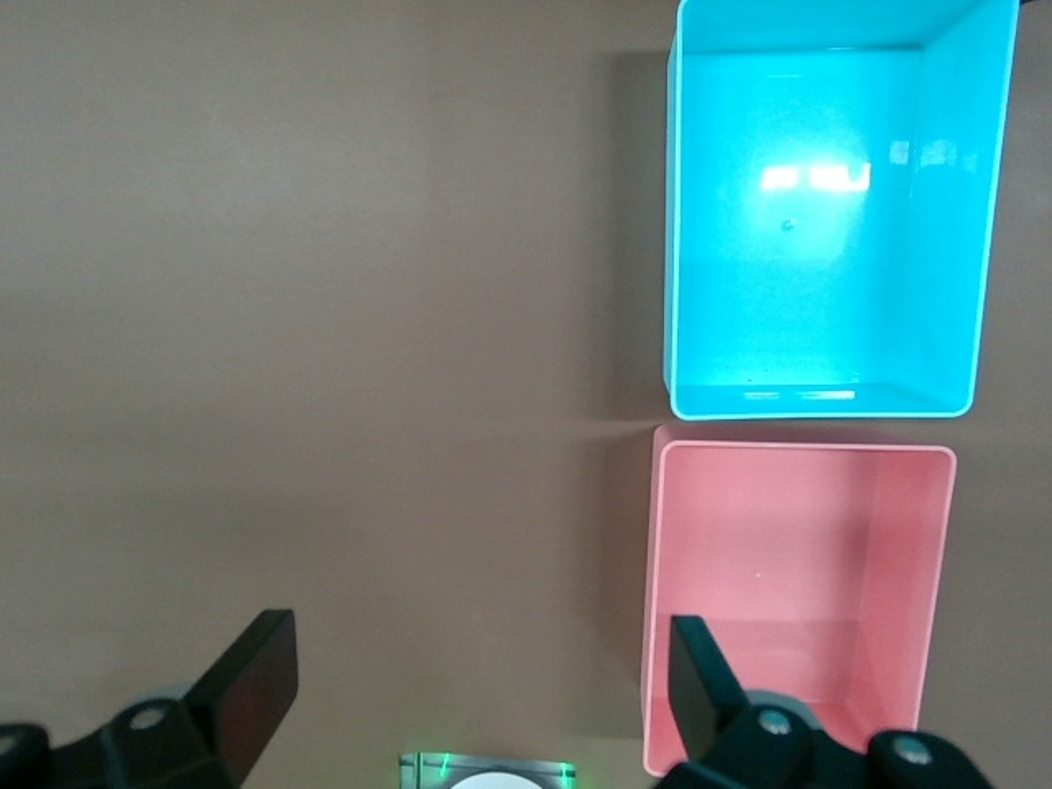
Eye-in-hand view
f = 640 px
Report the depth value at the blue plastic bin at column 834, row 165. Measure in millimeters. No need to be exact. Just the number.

566

